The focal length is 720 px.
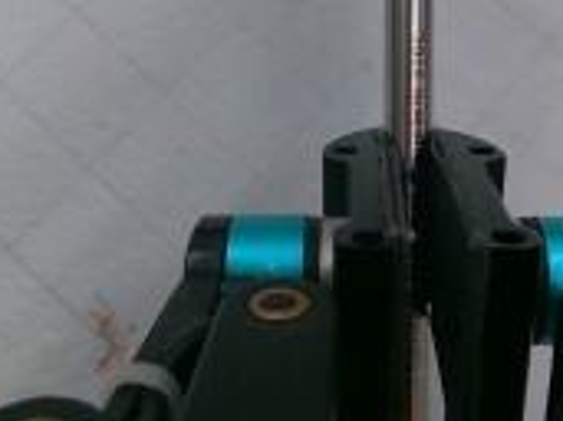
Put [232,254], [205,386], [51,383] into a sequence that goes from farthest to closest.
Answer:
[51,383], [232,254], [205,386]

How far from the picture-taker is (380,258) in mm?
77

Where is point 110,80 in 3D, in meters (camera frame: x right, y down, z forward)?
(-0.032, -0.025, 0.135)

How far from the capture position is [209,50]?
0.136 m

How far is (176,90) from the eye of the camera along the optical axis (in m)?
0.135

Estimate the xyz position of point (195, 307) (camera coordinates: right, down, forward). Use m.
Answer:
(-0.009, 0.010, 0.080)

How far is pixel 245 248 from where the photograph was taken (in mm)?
84

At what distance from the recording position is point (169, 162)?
0.133m

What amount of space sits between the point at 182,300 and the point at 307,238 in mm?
16

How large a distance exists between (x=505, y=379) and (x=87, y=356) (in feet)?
0.254

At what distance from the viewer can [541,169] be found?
0.437 ft

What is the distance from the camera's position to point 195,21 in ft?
0.450

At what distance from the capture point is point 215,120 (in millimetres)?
135

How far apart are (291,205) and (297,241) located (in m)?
0.050

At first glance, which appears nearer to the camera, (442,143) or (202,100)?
(442,143)

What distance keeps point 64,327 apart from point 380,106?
69 mm

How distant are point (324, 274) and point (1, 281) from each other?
73mm

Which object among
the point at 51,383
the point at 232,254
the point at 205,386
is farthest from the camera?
the point at 51,383

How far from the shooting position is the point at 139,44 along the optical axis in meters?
0.137

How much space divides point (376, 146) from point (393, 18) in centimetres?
1.8

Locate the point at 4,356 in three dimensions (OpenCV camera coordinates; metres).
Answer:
(-0.047, 0.025, 0.129)

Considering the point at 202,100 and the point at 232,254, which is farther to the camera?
the point at 202,100
